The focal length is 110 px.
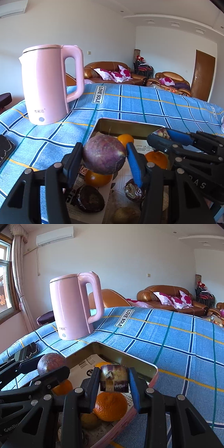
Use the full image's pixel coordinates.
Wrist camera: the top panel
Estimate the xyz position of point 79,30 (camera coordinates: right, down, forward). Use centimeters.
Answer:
(-72.1, -196.0, 188.9)

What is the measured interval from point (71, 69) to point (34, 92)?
2.291 meters

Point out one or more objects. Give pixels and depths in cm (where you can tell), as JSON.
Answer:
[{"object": "open tin box", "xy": [124, 125], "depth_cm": 22.0}, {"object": "pink kettle", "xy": [50, 83], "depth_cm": 22.5}, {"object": "dark halved fruit", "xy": [90, 200], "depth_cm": 8.8}, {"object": "round purple passion fruit", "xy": [104, 154], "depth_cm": 9.1}, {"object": "yellowish fruit", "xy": [124, 214]}, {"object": "blue checked cloth", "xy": [150, 105], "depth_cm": 36.0}]

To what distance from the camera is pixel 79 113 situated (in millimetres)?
311

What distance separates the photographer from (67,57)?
0.793ft

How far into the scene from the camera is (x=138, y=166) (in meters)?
0.075

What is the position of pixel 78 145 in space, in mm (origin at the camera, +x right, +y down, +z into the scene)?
(-34, 34, 100)

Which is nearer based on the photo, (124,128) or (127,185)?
(127,185)

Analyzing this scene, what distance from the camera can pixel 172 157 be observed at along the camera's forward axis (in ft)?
0.280

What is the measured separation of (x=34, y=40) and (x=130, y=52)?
3495mm

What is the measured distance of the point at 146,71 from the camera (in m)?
3.518

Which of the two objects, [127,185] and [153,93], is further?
[153,93]

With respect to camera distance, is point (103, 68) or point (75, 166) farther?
point (103, 68)

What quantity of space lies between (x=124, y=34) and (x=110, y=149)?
414.8 cm

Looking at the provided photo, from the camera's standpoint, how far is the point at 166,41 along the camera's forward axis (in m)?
3.016

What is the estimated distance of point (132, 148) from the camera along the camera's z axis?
100 mm

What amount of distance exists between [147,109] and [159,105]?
0.202 feet

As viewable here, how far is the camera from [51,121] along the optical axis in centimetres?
25.3
